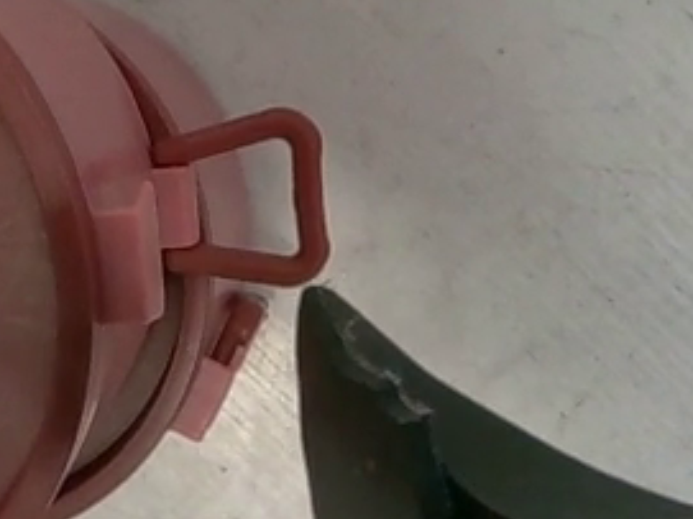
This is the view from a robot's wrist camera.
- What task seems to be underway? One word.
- Opening
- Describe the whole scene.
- A rounded, reddish-pink container sits at the left on a pale, scuffed surface, with a loop-shaped latch or handle sticking out from its side. A dark, worn gripper finger reaches in from the bottom right, with its tip close to the loop. The rest of the surface is mostly bare, with a few small specks and scratches.
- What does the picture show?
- A dark gripper tip is next to a looped latch or handle on a reddish-pink round container.
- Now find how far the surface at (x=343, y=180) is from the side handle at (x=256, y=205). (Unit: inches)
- 1.1 inches.
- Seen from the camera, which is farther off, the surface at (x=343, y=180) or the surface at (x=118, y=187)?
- The surface at (x=343, y=180).
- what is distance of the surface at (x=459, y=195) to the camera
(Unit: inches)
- 11.6 inches.
